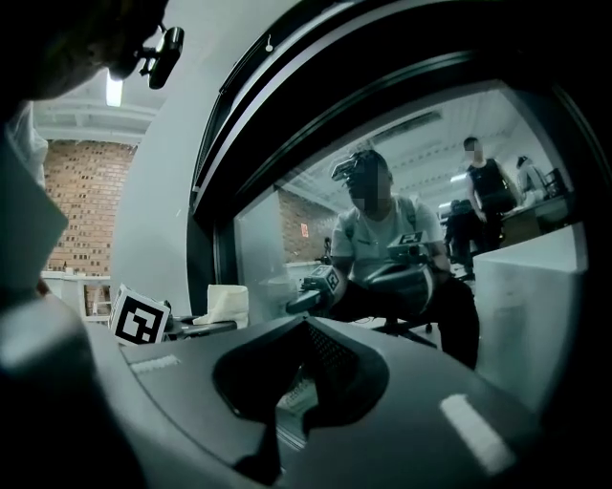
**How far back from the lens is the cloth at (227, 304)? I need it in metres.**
0.225 m.

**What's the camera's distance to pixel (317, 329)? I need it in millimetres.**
86 mm.

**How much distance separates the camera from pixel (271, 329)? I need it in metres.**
0.078 m.

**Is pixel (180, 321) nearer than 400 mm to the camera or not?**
Yes.

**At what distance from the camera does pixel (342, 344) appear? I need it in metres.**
0.063 m.

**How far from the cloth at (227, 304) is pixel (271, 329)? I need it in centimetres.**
19.5 cm.

